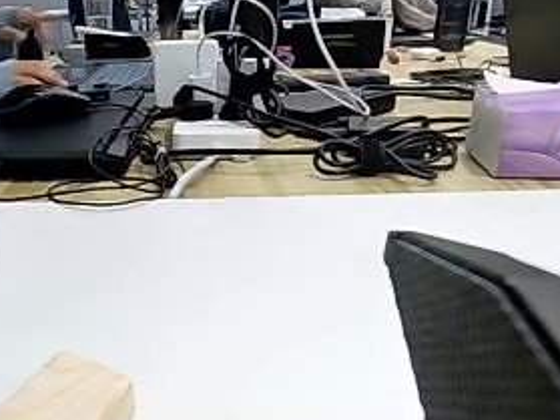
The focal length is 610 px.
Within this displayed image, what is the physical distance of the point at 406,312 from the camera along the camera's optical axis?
9.6 centimetres

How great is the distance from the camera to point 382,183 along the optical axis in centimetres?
55.6

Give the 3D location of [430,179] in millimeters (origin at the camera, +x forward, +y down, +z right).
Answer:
(561, -26, 130)

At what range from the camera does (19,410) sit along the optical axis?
0.676 feet

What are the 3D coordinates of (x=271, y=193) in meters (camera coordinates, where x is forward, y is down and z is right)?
(0.531, -0.014, -0.008)

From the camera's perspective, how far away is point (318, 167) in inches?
22.99

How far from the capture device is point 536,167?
560mm

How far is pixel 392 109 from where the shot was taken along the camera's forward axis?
87.0 cm

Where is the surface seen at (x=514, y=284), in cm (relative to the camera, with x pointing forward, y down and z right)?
(7.2, 0.8, 2.6)

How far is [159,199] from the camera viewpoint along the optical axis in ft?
1.617

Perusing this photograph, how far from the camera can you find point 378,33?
1325 millimetres

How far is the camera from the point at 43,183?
0.534 meters
